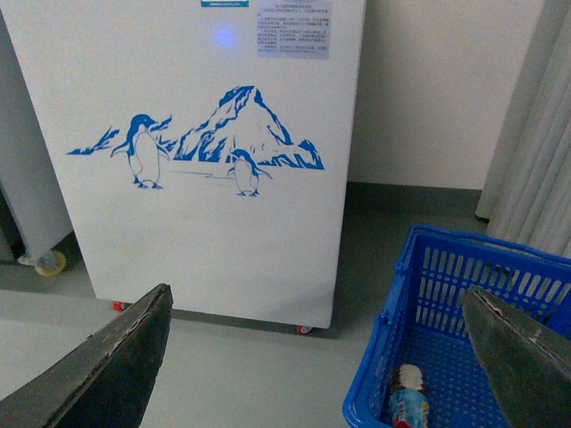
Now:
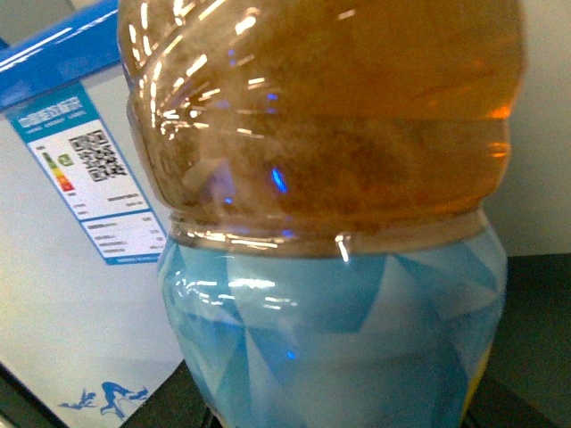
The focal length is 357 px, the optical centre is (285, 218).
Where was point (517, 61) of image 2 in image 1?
out of view
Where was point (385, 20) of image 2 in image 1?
out of view
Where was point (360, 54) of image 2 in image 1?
out of view
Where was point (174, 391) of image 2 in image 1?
on the gripper
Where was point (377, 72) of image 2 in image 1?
out of view
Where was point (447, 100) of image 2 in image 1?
out of view
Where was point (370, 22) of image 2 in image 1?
out of view
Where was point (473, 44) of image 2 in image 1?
out of view
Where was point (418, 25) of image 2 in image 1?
out of view
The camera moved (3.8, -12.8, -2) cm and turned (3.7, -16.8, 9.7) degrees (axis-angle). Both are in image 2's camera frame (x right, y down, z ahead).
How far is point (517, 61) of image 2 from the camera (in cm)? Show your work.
Same point in image 1: out of view, so can't triangulate
Estimated depth ~ 14.8 cm
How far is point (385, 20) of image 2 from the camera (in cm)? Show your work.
Same point in image 1: out of view, so can't triangulate
Estimated depth ~ 10.4 cm
